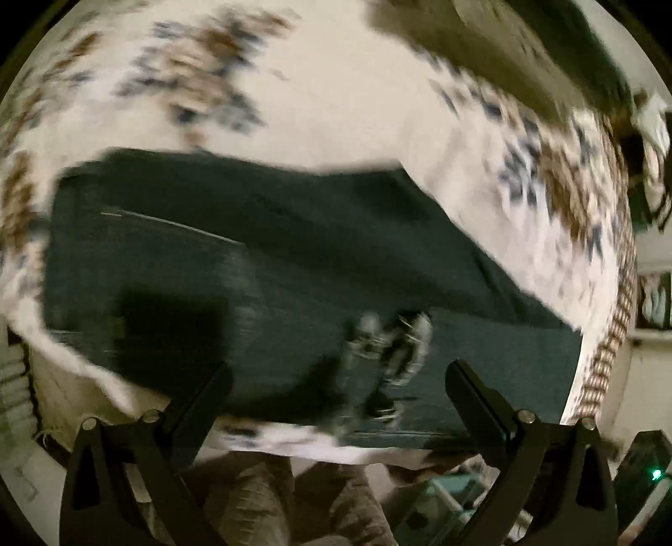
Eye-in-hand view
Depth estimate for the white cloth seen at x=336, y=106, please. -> 6.3 in, roughly.
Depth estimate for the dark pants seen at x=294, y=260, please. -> 5.9 in, roughly.
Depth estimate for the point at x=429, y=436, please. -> 6.5 in, roughly.
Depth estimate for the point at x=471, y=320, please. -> 6.9 in, roughly.
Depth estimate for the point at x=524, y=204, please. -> 7.5 in, roughly.
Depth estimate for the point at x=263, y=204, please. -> 5.7 in, roughly.
